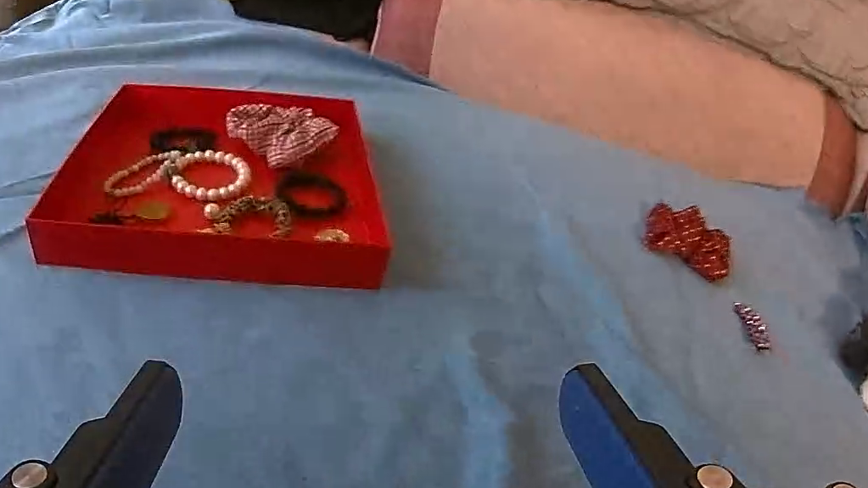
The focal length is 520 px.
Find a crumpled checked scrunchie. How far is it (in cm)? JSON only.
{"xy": [281, 133], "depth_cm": 44.1}
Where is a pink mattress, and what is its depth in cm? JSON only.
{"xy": [618, 80], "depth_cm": 64.7}
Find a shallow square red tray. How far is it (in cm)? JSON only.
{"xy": [211, 254], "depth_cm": 30.6}
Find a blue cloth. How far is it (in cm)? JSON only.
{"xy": [381, 445], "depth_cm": 23.6}
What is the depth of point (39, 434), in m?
0.200
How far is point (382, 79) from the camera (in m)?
0.682
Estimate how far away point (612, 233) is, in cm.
43.7
